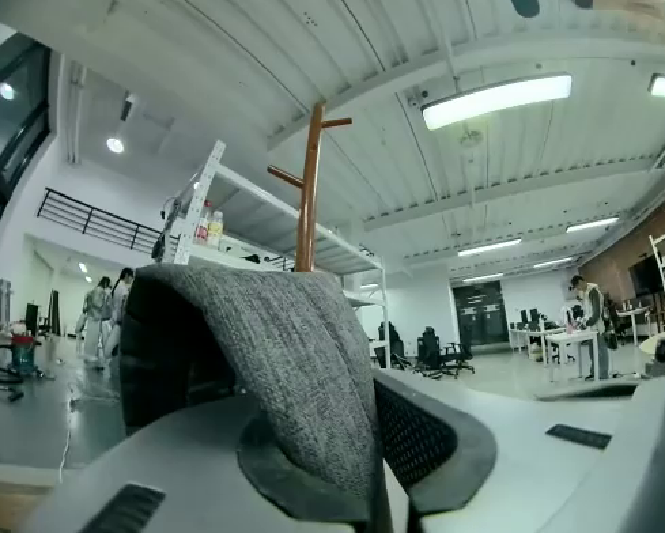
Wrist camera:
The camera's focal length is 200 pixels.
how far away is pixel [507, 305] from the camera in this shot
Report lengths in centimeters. Maybe 493.9 centimeters.
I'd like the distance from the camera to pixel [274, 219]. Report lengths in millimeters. About 1331 millimeters from the camera.
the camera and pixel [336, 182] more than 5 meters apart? Nope
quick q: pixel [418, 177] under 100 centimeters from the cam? Nope
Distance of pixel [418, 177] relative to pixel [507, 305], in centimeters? Roughly 553.9 centimeters in a straight line.
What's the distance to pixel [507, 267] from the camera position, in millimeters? I'd say 4739 millimeters.
